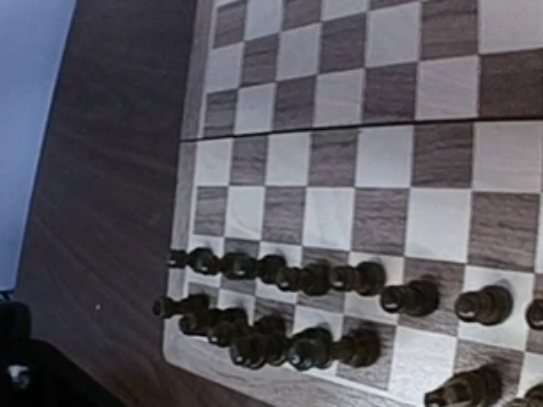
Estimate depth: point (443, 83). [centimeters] Estimated at 25.0 cm.
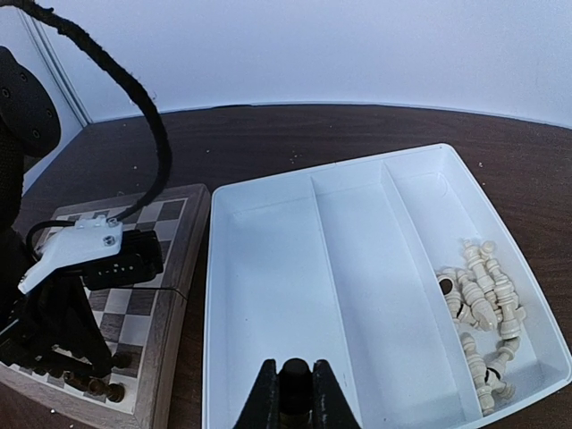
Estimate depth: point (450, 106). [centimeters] Estimated at 44.8 cm.
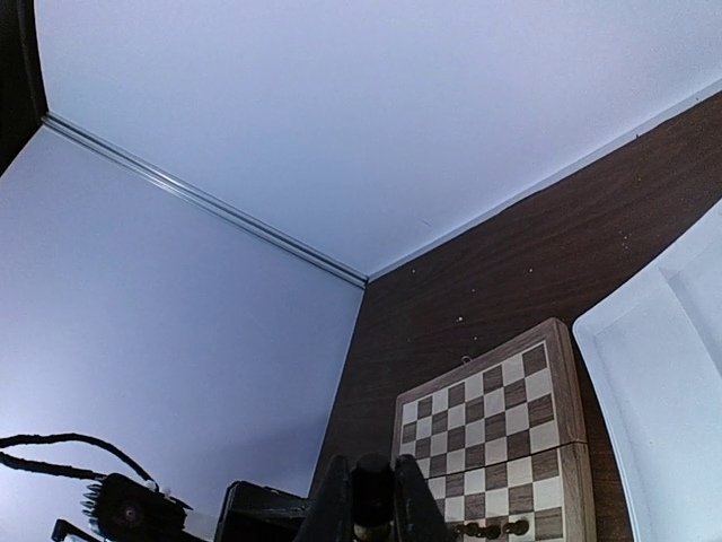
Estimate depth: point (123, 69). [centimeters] Estimated at 55.4 cm.
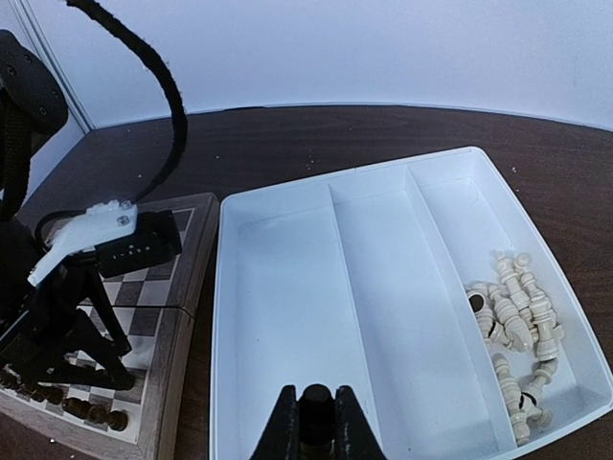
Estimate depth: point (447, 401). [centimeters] Estimated at 19.2 cm.
